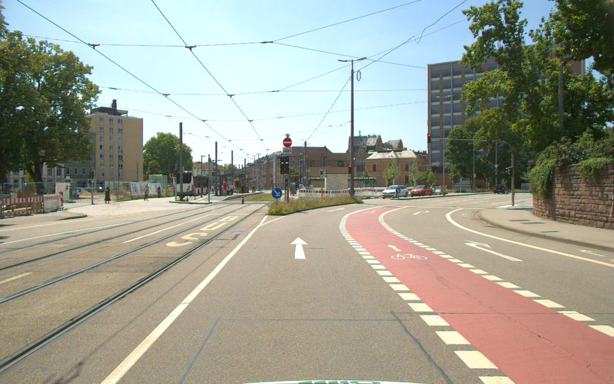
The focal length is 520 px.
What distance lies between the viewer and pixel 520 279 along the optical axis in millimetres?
9234

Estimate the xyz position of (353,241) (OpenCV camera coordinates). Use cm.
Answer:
(123, 149, 1535)

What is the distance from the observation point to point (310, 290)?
26.4 ft

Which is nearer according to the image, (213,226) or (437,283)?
(437,283)

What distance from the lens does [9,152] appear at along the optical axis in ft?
214

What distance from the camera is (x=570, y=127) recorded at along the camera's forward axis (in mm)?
34298

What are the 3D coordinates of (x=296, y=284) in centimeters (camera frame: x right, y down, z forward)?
(-26, 152, 863)

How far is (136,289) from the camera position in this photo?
809 cm

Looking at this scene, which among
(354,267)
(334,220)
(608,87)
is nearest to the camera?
(354,267)

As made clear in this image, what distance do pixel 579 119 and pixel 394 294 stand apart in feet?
102

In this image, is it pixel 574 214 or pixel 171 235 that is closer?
pixel 171 235

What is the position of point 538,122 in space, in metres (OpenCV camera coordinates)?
(15.74, -4.43, 35.86)

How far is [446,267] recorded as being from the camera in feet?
34.6

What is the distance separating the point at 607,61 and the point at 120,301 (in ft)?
63.1

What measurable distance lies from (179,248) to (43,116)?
2326 inches

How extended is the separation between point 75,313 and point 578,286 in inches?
304

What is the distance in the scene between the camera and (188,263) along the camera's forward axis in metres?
10.9

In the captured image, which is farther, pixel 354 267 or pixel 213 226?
pixel 213 226

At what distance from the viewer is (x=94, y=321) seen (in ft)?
20.2

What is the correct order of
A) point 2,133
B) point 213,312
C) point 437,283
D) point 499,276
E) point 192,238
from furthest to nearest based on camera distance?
point 2,133, point 192,238, point 499,276, point 437,283, point 213,312

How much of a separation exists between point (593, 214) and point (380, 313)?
55.7 ft

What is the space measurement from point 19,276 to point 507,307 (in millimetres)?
8354

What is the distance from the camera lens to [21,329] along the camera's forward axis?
578 centimetres
